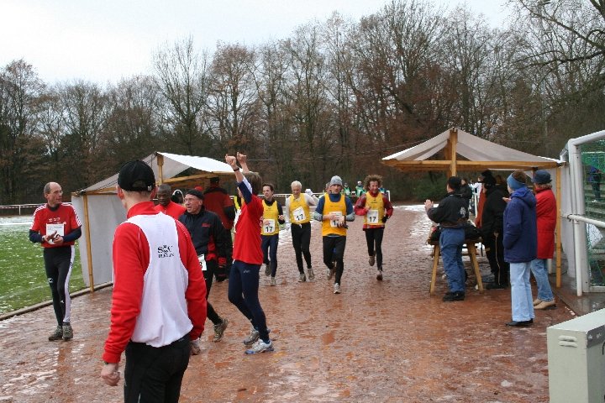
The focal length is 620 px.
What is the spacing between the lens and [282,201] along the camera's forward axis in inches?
1684

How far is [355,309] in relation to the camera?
29.4ft

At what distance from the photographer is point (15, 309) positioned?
34.7ft

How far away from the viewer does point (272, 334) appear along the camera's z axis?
765 cm

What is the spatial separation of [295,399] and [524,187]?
4198 mm

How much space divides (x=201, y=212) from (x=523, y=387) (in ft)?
14.0

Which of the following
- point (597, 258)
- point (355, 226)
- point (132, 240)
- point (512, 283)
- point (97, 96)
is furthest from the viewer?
point (97, 96)

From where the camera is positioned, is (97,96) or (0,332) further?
(97,96)

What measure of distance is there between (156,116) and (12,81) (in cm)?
1388

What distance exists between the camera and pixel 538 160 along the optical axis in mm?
10133

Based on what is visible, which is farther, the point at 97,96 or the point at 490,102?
the point at 97,96

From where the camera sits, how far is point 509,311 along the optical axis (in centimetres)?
834

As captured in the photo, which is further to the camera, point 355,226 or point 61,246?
point 355,226

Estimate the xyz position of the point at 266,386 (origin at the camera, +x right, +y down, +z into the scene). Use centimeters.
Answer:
(-32, 165, 556)

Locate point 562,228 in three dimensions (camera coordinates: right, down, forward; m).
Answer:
(4.84, 0.51, 11.61)

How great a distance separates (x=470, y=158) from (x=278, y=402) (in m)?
9.41

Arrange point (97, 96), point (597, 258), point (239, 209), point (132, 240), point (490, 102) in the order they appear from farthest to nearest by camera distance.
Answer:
1. point (97, 96)
2. point (490, 102)
3. point (239, 209)
4. point (597, 258)
5. point (132, 240)

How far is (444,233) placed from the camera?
9.28 meters

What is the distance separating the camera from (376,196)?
11.9 m

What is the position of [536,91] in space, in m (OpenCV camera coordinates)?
(9.96, -4.70, 26.53)

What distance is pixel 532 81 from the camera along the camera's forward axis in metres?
26.7

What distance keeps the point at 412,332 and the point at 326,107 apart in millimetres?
46265

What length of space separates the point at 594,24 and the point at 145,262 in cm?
2537
